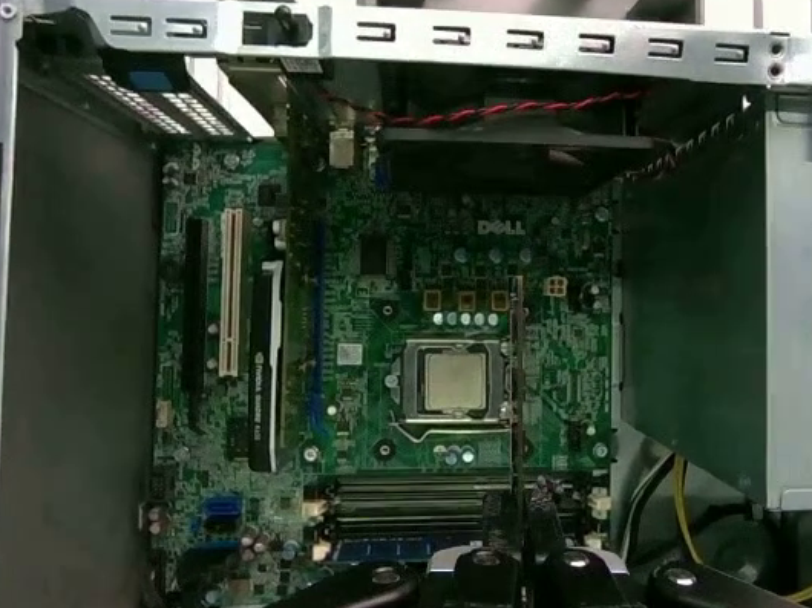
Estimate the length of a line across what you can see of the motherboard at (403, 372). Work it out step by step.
Physical size ≈ 24.4 cm
Edges: (158, 360), (613, 384)
Apparent size = √((613 - 158)² + (384 - 360)²) = 456 px
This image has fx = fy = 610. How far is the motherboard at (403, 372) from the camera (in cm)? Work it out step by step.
Depth = focal length · physical size / apparent size = 610 · 24.4 / 456 = 32.6 cm
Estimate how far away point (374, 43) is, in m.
0.177
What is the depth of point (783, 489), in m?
0.200
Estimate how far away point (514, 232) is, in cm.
33.8
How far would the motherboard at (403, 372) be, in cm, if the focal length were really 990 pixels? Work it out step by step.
Depth = focal length · physical size / apparent size = 990 · 24.4 / 456 = 53.0 cm
